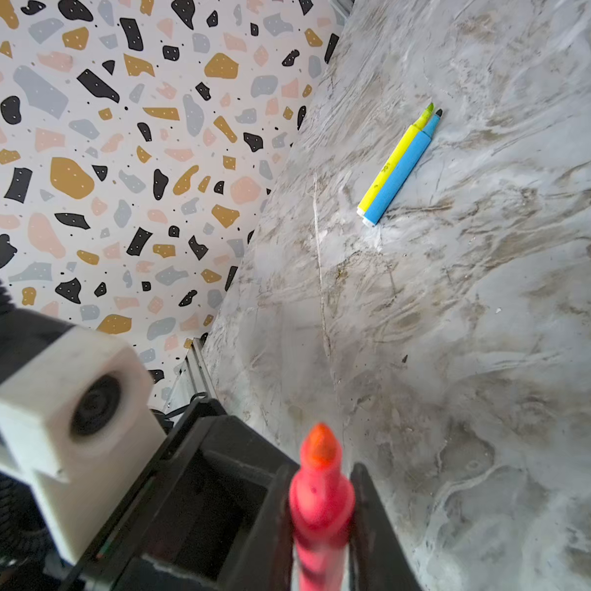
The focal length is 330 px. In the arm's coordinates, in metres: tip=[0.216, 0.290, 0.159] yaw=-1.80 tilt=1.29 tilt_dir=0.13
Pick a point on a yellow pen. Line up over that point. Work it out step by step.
Yellow pen: at (415, 128)
Where the gripper would land: (534, 514)
Offset right in the image ≈ 0.013 m, after correcting for the viewing angle (in raw pixels, the point is left of the landing spot)
Offset up in the image ≈ 0.307 m
Image right, in the arm's axes = (cos(yaw), sin(yaw)) = (cos(-1.80), sin(-1.80)) = (-0.227, -0.974)
Image up, in the arm's axes = (-sin(yaw), cos(yaw)) = (0.974, -0.227)
Move = offset right * image right + offset up * image up = 0.013 * (-0.227, -0.974) + 0.307 * (0.974, -0.227) = (0.296, -0.082) m
New position = tip + move = (0.216, 0.290) + (0.296, -0.082) = (0.512, 0.208) m
Distance to move = sqrt(0.296^2 + (-0.082)^2) = 0.307 m
Lined up to begin with (within 0.02 m)? 0.307 >= 0.02, so no
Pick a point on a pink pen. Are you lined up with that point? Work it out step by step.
Pink pen: at (320, 489)
Where the gripper would land: (534, 514)
Offset right in the image ≈ 0.025 m, after correcting for the viewing angle (in raw pixels, the point is left of the landing spot)
Offset up in the image ≈ -0.006 m, after correcting for the viewing angle (in raw pixels, the point is above the landing spot)
Image right, in the arm's axes = (cos(yaw), sin(yaw)) = (cos(-1.80), sin(-1.80)) = (-0.227, -0.974)
Image up, in the arm's axes = (-sin(yaw), cos(yaw)) = (0.974, -0.227)
Move = offset right * image right + offset up * image up = 0.025 * (-0.227, -0.974) + (-0.006) * (0.974, -0.227) = (-0.012, -0.023) m
New position = tip + move = (0.216, 0.290) + (-0.012, -0.023) = (0.204, 0.267) m
Distance to move = sqrt((-0.012)^2 + (-0.023)^2) = 0.026 m
Lined up (within 0.02 m)? 0.026 >= 0.02, so no
